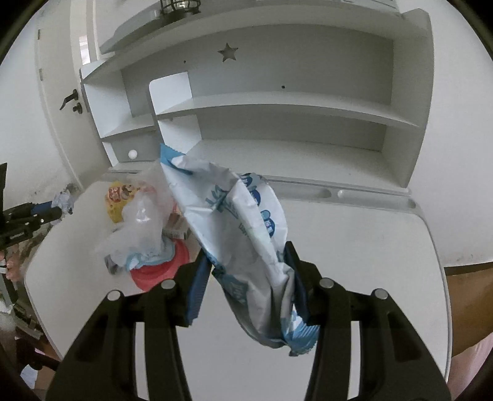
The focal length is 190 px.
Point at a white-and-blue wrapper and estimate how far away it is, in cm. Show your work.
Pixel: (221, 219)
Edge pixels: (211, 260), (286, 222)
Size in the image = sqrt((286 - 211)^2 + (260 - 222)^2) = 84 px
True size ≈ 4.8 cm
Distance = focal length * true size / size in the image = 190 * 4.8 / 84 = 10.9 cm
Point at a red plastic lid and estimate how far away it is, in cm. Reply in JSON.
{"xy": [146, 277], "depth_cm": 15.8}
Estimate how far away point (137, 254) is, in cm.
15.0
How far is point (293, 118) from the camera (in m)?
0.342
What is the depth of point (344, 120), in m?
0.311
